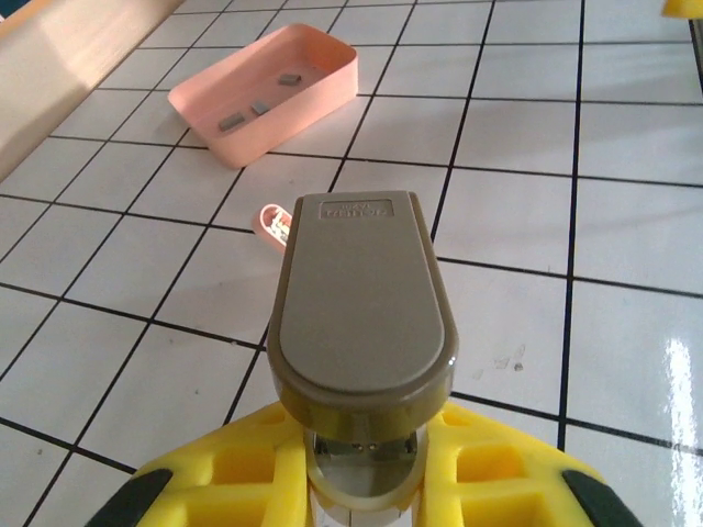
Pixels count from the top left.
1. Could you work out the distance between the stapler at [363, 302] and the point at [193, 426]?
about 26.1 centimetres
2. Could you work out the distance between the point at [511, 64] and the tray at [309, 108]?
about 21.7 centimetres
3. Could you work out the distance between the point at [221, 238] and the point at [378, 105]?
about 21.4 centimetres
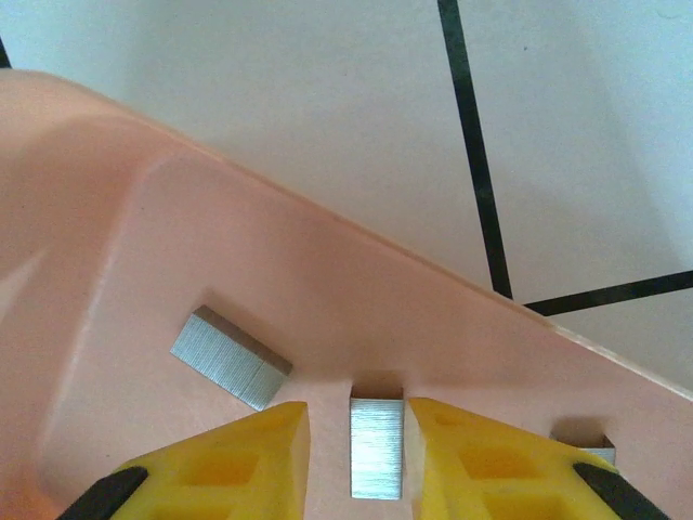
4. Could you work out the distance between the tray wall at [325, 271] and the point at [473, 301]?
about 3.5 centimetres
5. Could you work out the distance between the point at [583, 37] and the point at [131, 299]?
about 11.7 centimetres
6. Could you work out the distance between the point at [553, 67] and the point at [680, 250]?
about 4.8 centimetres
